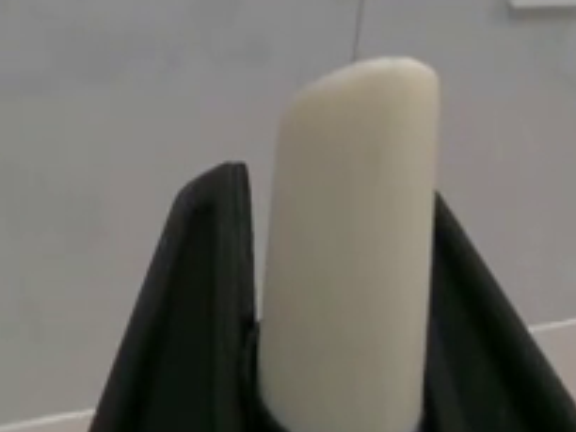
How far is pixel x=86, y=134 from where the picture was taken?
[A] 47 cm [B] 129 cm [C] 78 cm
A
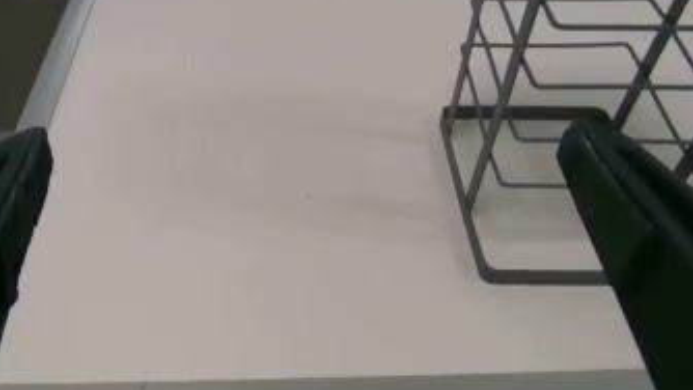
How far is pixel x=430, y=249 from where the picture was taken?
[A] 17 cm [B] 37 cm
B
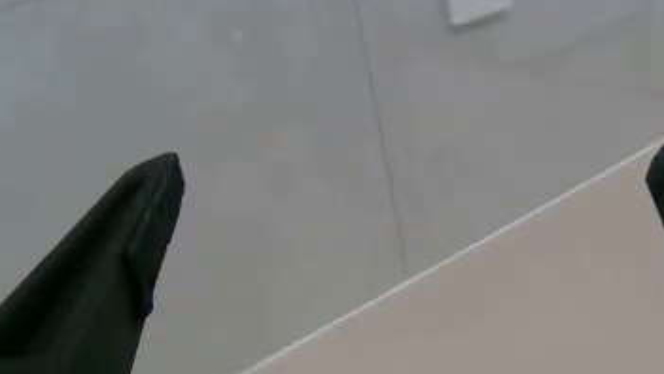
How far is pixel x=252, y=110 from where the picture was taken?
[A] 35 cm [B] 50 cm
B
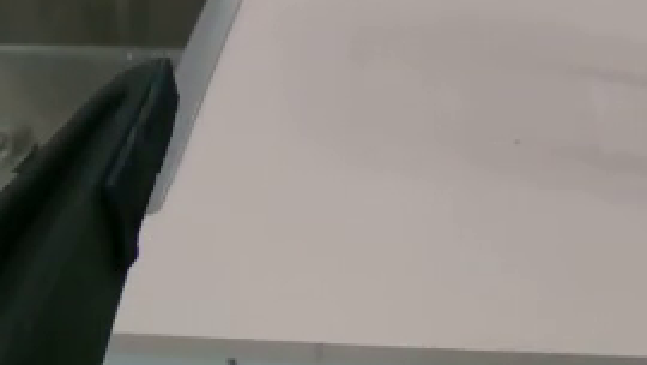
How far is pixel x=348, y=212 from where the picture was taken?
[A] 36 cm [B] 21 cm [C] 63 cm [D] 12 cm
A
